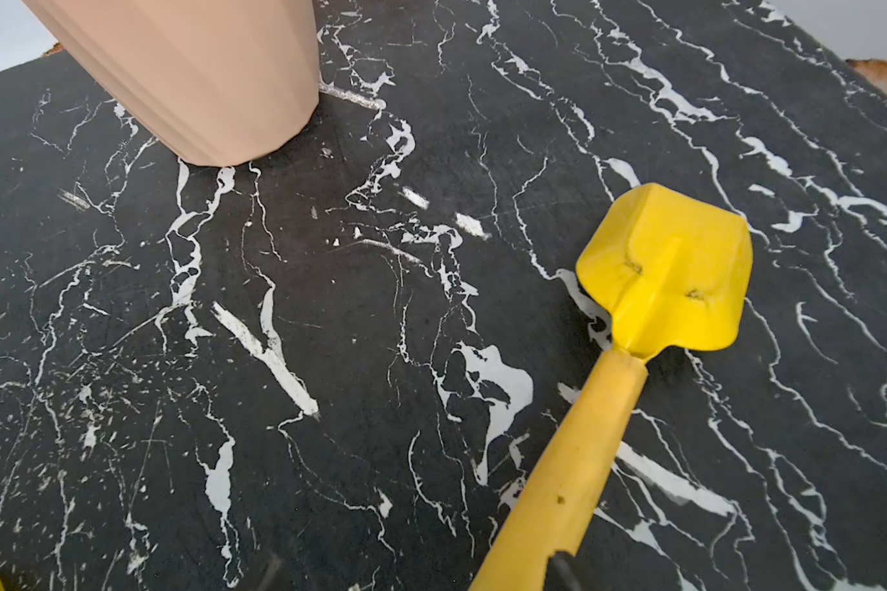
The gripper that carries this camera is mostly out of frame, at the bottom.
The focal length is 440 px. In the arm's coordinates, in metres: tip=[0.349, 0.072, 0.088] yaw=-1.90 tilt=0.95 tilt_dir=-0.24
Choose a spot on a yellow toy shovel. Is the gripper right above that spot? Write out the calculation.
Yellow toy shovel: pixel (668, 269)
Where the gripper would land: (441, 572)
Offset right in the picture ≈ 0.094 m
Offset up in the picture ≈ 0.102 m
Picture right, in the arm's axes = (cos(yaw), sin(yaw)) = (cos(-1.90), sin(-1.90)) = (-0.323, -0.946)
Picture up, in the arm's axes = (-sin(yaw), cos(yaw)) = (0.946, -0.323)
Move = offset right * picture right + offset up * picture up = 0.094 * (-0.323, -0.946) + 0.102 * (0.946, -0.323) = (0.066, -0.122) m
Target = tip + move = (0.349, 0.072) + (0.066, -0.122) = (0.415, -0.050) m
Distance to move = sqrt(0.066^2 + (-0.122)^2) = 0.139 m
Lined up (within 0.02 m)? 0.139 >= 0.02, so no
